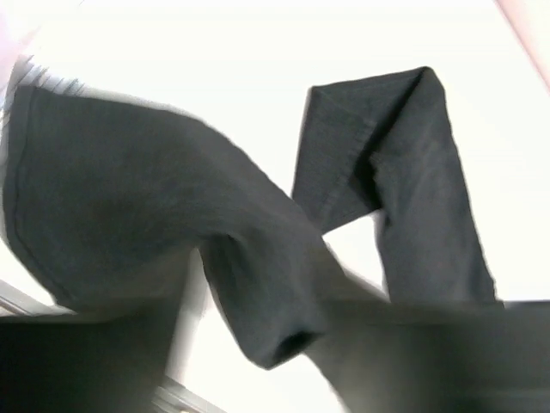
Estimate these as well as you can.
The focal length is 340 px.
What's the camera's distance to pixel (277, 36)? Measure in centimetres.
Depth: 39.8 cm.
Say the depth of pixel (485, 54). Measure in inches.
I'd estimate 18.5 in.
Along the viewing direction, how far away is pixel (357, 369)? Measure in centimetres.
The camera is 9.3 cm from pixel (357, 369).
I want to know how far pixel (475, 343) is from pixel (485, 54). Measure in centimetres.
Estimated: 56.3 cm.
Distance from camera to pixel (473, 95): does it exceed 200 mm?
Yes.
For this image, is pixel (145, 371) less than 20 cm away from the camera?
Yes.
